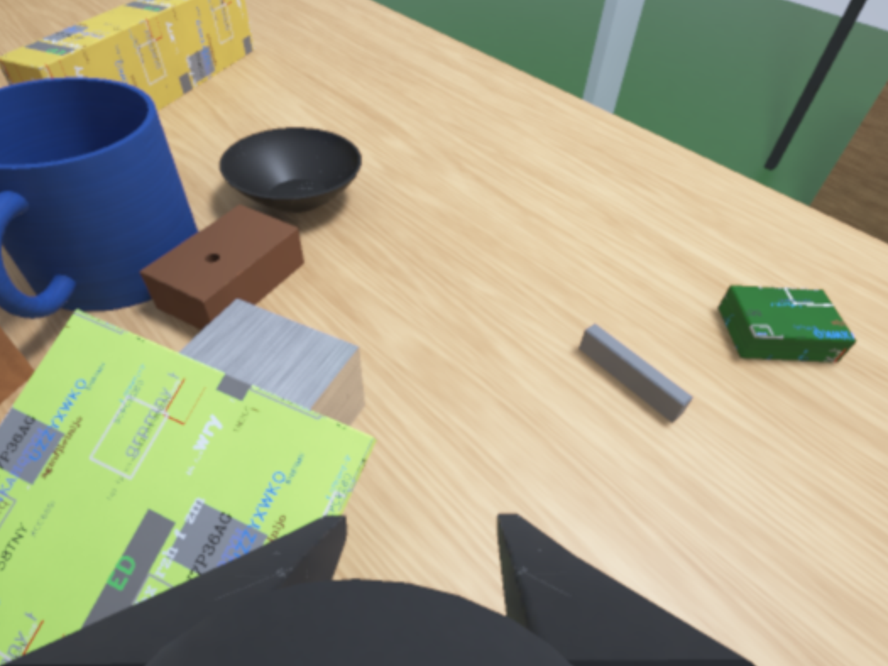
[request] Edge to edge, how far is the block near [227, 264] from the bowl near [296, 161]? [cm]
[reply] 0.9 cm
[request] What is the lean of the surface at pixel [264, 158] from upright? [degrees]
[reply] 44 degrees
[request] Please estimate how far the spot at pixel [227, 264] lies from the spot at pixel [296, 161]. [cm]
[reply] 12.8 cm
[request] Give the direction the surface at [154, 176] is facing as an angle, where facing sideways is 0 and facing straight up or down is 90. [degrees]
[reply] 0 degrees
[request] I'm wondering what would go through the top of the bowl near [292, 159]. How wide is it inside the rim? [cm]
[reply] 8.2 cm
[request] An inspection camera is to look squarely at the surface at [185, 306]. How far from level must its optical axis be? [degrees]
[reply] 0 degrees
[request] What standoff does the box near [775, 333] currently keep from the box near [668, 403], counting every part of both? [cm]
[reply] 5.7 cm
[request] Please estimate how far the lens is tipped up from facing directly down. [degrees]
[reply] 44 degrees
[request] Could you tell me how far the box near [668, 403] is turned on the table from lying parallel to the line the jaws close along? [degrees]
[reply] 50 degrees
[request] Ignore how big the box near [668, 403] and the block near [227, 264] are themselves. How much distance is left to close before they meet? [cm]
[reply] 16.3 cm
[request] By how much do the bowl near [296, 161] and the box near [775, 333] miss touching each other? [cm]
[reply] 22.7 cm
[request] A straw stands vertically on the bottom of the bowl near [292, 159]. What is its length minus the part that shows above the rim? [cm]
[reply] 2.4 cm
